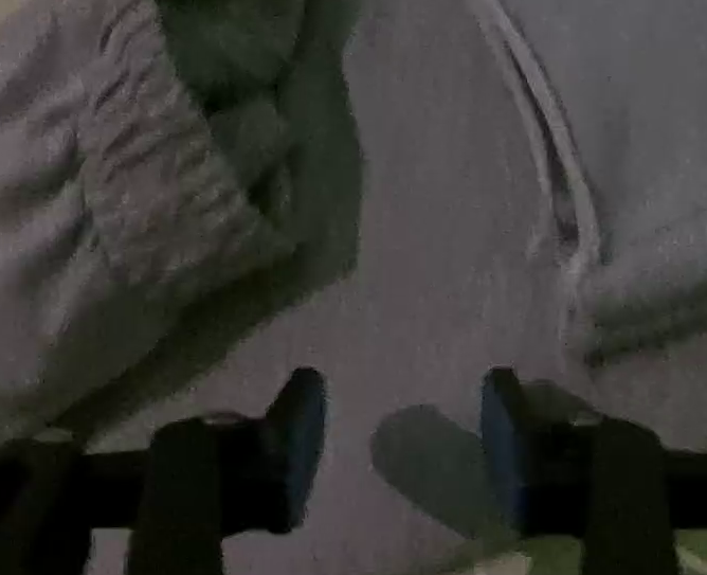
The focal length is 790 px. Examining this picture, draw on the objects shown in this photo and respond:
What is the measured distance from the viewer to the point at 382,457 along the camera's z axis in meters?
0.178

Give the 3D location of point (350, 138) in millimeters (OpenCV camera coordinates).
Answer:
(-1, -41, 214)

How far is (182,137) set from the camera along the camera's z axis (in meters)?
0.179

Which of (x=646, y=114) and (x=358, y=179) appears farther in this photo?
(x=358, y=179)

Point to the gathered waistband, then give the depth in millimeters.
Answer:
(149,135), 181 millimeters

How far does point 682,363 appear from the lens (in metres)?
0.150

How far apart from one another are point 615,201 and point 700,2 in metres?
0.059

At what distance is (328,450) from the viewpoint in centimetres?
18.5

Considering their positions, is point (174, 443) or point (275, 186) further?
point (275, 186)

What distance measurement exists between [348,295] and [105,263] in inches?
2.44

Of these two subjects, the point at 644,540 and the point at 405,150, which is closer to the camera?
the point at 644,540

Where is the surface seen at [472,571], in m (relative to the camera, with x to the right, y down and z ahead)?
(0.024, 0.061, 0.160)

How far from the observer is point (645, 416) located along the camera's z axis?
5.95 inches

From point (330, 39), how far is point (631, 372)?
13.7cm

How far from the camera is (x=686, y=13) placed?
0.172 meters

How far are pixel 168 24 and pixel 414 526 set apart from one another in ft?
0.492

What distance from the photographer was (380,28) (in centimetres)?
22.3

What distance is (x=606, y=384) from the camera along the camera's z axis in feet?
0.515
